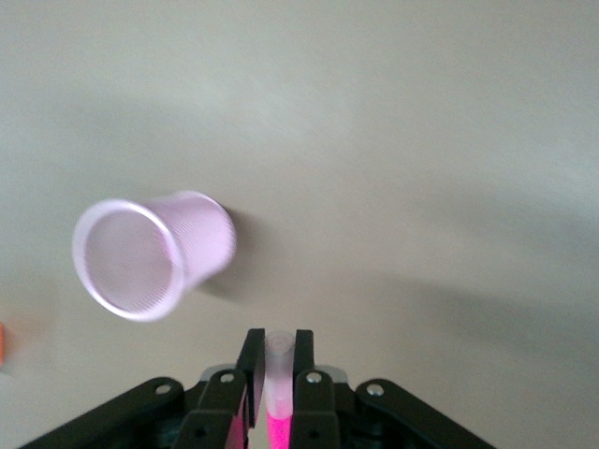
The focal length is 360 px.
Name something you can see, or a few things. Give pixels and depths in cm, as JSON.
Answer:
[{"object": "pink cup", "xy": [150, 255], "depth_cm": 34.4}]

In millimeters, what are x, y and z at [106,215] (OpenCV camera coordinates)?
(-150, -10, 277)

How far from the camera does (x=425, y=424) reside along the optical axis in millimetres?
94

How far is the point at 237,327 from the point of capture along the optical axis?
0.367 metres

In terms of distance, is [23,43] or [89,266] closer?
[89,266]

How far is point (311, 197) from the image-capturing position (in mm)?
322

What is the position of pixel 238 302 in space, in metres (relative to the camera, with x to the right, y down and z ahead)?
(-0.064, 0.074, 0.361)

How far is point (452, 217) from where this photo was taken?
0.298 m

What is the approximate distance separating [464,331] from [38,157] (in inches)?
18.05

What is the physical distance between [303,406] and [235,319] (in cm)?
27.7

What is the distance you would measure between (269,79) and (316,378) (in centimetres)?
26.3

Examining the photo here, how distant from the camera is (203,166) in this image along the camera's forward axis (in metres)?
0.340

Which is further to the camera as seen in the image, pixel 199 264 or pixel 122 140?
pixel 122 140

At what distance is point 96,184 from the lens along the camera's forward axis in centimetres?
37.3

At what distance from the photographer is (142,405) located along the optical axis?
0.102m

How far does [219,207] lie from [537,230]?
271mm

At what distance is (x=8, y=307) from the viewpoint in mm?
438

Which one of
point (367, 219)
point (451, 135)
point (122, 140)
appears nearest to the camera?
point (451, 135)
